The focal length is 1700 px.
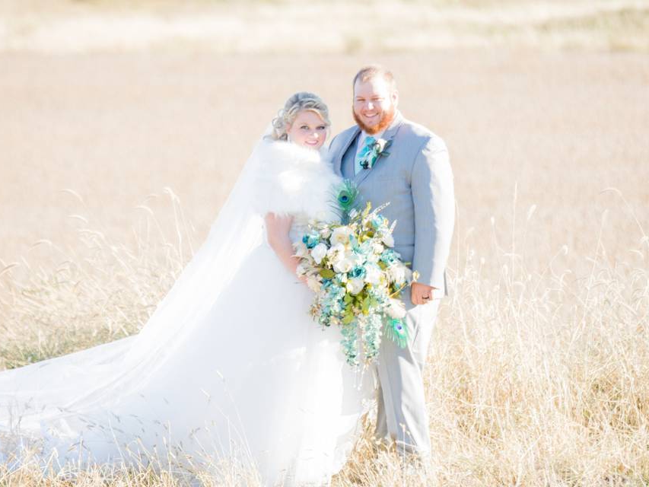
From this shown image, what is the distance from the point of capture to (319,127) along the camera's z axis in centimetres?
876

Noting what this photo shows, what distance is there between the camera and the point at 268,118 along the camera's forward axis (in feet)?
137

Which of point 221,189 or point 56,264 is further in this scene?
point 221,189

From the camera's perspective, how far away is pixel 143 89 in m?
51.7

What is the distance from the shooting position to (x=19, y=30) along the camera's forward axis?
75.7 m

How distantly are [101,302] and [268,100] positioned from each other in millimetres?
34043

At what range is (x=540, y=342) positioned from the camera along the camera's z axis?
10.2 meters

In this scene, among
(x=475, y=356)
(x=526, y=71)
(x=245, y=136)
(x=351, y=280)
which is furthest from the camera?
(x=526, y=71)

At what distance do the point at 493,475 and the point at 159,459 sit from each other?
1.80 m

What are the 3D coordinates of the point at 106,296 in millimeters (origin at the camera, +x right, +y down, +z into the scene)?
(-1607, 389, 12512)

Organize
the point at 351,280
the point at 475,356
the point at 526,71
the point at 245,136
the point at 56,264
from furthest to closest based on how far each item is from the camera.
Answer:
the point at 526,71 > the point at 245,136 > the point at 56,264 > the point at 475,356 > the point at 351,280

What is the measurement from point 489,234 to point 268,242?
44.2 ft

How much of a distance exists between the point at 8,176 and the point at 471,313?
22452 mm

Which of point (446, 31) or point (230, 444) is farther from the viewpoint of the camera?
point (446, 31)

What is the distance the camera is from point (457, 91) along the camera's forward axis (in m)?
47.4

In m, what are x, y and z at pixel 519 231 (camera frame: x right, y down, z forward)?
(2.32, -0.14, 20.22)

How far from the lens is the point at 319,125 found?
874 cm

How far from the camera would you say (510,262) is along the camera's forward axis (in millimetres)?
18505

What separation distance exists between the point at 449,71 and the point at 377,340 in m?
46.4

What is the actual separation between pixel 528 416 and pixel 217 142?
92.8 ft

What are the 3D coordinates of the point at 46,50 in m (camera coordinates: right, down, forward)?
(-11.08, -7.70, 67.85)

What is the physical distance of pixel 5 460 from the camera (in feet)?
29.0

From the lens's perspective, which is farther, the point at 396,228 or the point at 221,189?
the point at 221,189
